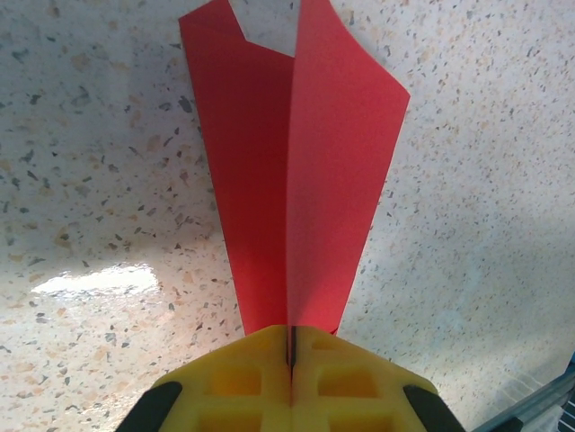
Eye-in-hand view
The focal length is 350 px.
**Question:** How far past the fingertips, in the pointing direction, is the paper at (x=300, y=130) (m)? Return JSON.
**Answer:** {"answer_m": 0.047}

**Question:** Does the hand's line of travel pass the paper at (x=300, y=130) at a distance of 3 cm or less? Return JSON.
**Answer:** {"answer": false}

